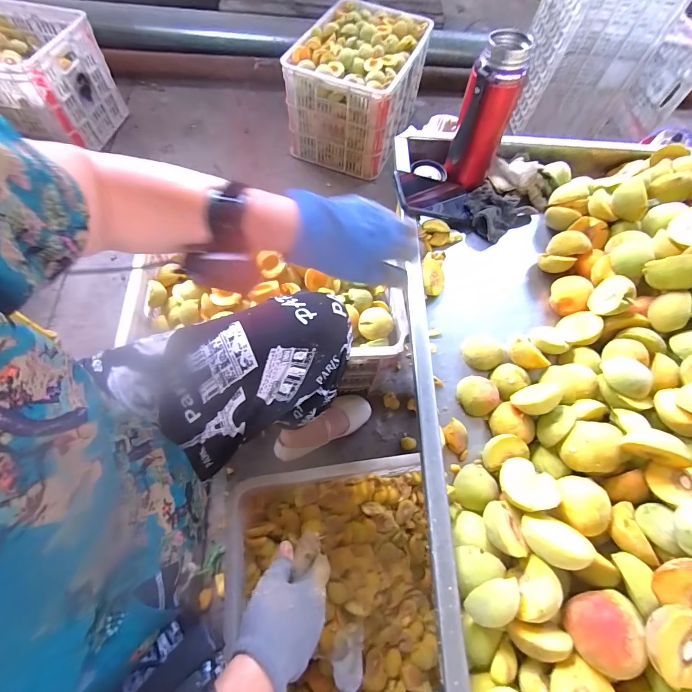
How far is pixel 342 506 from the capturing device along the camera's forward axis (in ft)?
1.890

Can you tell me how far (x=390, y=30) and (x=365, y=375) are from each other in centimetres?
103.5

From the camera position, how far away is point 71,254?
0.250m

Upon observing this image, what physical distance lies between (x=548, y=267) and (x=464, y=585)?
1.518 feet

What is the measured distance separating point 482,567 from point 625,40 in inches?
58.02

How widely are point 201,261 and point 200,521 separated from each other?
0.290 meters

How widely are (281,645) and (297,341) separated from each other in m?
0.286

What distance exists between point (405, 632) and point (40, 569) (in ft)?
1.846

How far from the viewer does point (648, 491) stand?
38.8 cm

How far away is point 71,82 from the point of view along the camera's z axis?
112.0 centimetres

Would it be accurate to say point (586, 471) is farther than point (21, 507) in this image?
Yes

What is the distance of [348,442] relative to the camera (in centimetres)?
83.0

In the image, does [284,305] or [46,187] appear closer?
[46,187]

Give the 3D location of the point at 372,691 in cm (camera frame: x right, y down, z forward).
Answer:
(3.8, 49.1, 49.8)

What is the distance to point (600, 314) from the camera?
1.604 feet

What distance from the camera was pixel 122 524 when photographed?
285 mm

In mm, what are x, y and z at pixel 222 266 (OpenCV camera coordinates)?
(-113, -72, 319)

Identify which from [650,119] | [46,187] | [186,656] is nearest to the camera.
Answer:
[46,187]

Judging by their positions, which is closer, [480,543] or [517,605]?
[517,605]

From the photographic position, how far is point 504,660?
32.8 cm

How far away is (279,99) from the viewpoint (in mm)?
1388

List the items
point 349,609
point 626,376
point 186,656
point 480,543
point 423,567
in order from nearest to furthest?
point 186,656 < point 480,543 < point 626,376 < point 349,609 < point 423,567

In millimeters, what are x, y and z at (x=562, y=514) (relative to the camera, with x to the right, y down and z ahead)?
(237, 185, 381)
